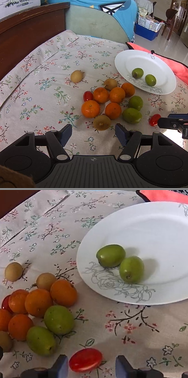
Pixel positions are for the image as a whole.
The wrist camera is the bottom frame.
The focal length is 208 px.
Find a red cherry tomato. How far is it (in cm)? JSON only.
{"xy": [85, 360], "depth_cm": 18.0}
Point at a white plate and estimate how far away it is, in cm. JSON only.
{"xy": [176, 236], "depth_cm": 25.0}
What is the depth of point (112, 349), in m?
0.195
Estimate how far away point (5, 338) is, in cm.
22.0
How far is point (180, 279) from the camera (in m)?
0.204
